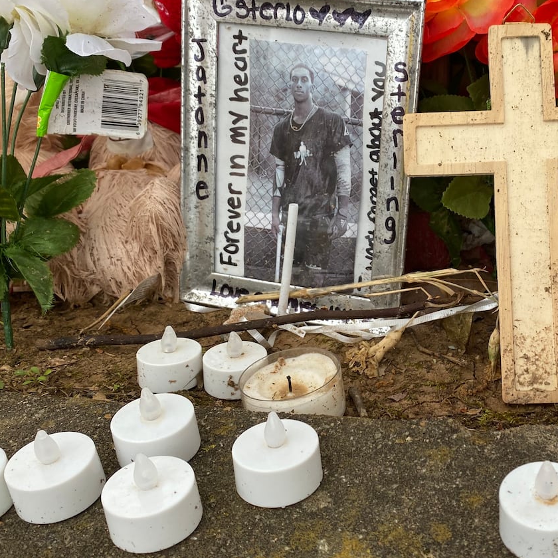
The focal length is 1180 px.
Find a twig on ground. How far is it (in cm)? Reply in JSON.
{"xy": [238, 325], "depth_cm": 63.8}
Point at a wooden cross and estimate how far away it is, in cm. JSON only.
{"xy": [528, 188], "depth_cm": 59.4}
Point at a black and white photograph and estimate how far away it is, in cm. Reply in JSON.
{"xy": [294, 138], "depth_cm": 67.6}
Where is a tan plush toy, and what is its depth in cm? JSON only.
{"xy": [103, 220], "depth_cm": 70.4}
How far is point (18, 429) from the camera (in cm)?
56.4
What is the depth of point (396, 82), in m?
0.65
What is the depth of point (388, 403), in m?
0.61
